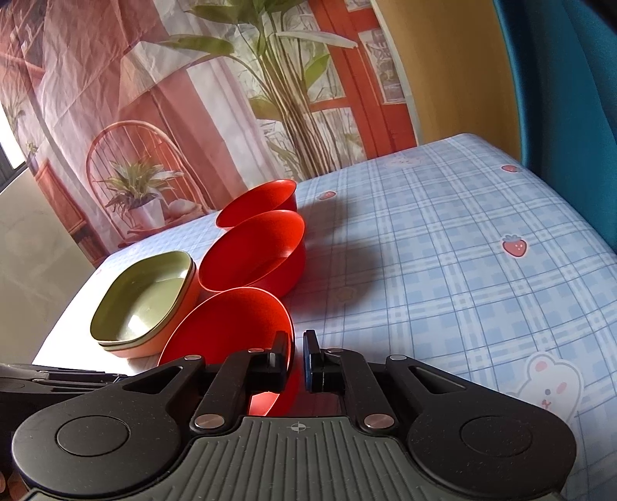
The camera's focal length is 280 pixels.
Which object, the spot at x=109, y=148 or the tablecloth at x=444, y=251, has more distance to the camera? spot at x=109, y=148
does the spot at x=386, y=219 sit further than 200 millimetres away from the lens yep
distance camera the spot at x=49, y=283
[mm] 965
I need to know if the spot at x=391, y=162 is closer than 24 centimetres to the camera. nope
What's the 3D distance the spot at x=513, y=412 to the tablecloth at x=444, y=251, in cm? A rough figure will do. 21
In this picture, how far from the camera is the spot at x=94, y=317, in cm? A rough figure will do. 30
